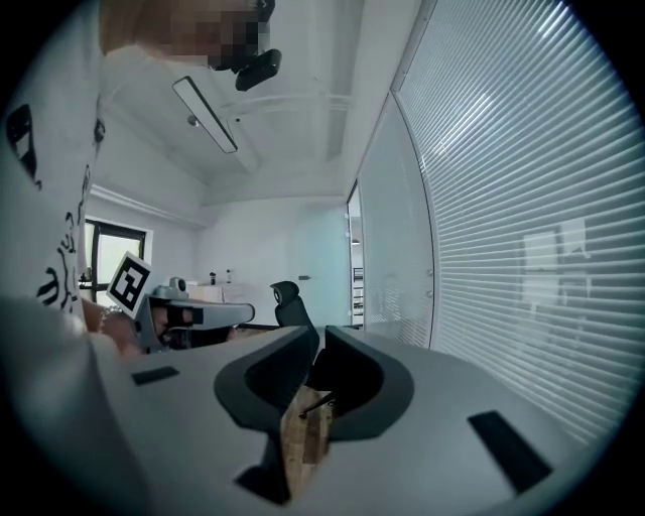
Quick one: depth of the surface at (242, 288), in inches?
Looks like 104.2 in.
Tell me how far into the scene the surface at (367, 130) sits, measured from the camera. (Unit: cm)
121.5 cm.
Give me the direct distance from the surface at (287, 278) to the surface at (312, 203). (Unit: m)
1.488 m
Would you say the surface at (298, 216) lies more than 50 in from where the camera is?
Yes
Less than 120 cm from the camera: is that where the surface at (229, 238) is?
No
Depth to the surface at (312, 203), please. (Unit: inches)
110.0 in.
